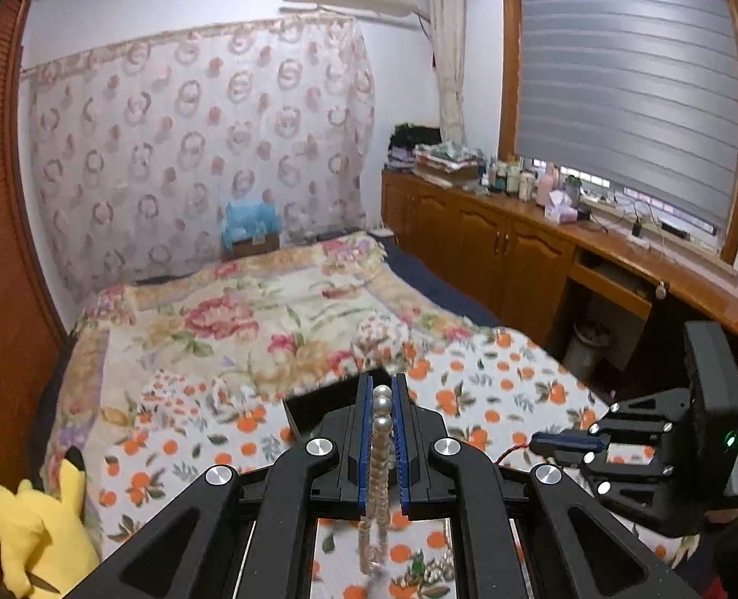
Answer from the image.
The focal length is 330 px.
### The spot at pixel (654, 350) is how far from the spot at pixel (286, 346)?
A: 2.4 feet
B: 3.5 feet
B

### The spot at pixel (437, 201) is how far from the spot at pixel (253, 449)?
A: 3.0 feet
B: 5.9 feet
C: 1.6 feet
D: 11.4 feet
B

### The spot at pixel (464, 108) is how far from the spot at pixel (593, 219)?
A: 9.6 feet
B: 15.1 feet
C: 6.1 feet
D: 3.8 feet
D

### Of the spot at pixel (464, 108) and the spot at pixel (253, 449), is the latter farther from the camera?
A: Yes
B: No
B

